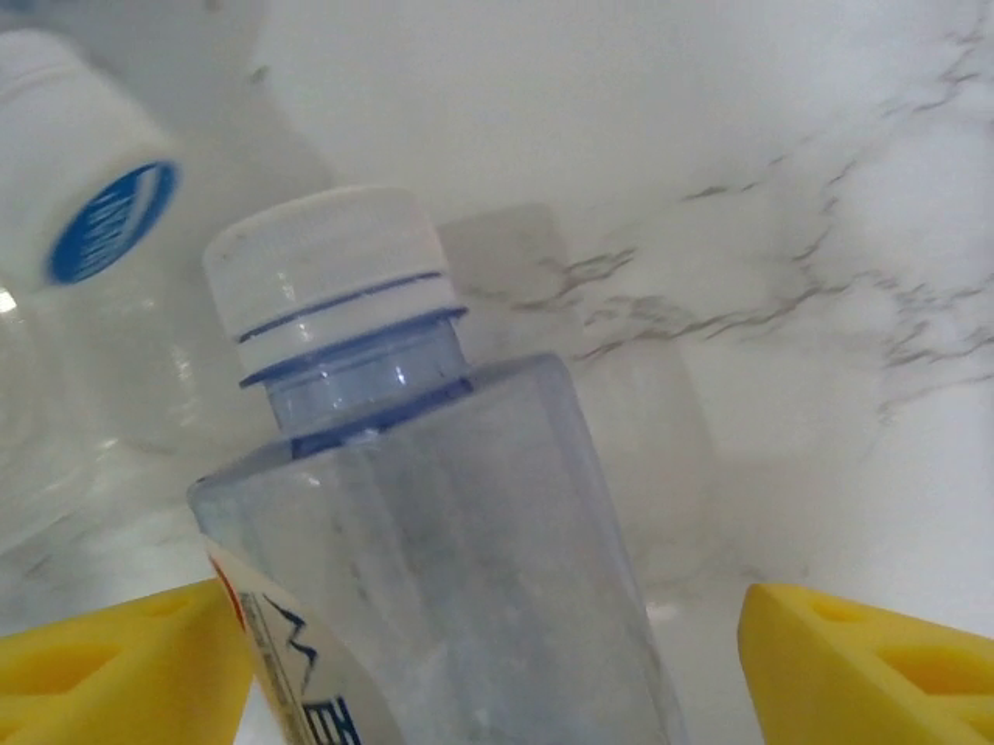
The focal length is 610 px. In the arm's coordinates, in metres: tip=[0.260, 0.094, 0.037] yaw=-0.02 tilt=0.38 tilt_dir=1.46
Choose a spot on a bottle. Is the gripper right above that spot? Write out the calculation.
Bottle: pixel (420, 557)
Spot straight below the gripper: (500, 613)
Error right in the picture ≈ -0.010 m
Error up in the picture ≈ 0.017 m
Picture right, in the arm's axes = (cos(yaw), sin(yaw)) = (cos(-0.02), sin(-0.02)) = (1.000, -0.020)
Picture up, in the arm's axes = (-sin(yaw), cos(yaw)) = (0.020, 1.000)
Move = error right * picture right + error up * picture up = -0.010 * (1.000, -0.020) + 0.017 * (0.020, 1.000) = (-0.010, 0.017) m
Target = tip + move = (0.260, 0.094) + (-0.010, 0.017) = (0.250, 0.111) m
Distance to move = sqrt((-0.010)^2 + 0.017^2) = 0.01972 m
Lined up (within 0.02 m)? 0.01972 < 0.02, so yes
